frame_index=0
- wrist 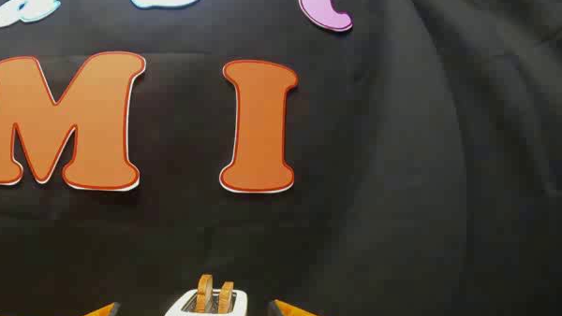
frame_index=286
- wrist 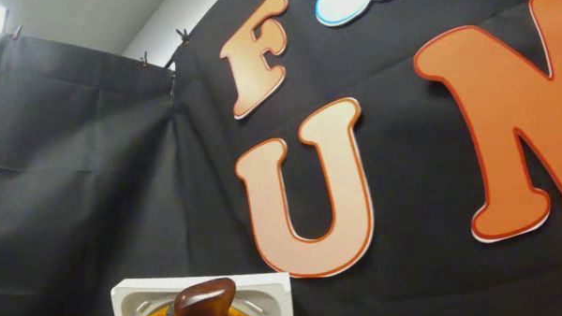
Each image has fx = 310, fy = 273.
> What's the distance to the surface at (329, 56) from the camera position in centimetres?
39 cm.
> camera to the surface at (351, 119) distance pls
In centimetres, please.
36 cm.
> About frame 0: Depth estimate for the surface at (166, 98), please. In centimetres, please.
55 cm.
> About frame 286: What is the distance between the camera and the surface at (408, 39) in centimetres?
34 cm.
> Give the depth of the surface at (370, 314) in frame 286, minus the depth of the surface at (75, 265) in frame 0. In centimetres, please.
-17 cm.
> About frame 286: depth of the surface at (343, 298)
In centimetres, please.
31 cm.
